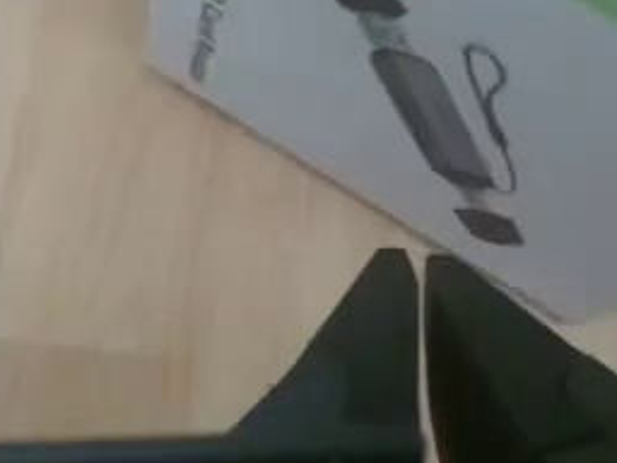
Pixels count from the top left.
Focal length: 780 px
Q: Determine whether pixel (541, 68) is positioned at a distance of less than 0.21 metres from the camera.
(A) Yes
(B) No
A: (A)
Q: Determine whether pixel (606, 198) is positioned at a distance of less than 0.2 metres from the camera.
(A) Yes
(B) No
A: (A)
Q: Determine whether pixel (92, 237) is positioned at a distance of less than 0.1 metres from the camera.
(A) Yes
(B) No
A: (B)
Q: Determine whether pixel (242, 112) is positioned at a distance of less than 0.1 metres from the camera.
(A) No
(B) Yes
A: (A)
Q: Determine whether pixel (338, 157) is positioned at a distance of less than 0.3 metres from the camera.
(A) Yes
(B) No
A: (A)
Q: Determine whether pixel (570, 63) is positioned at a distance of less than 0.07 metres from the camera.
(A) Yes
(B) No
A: (B)
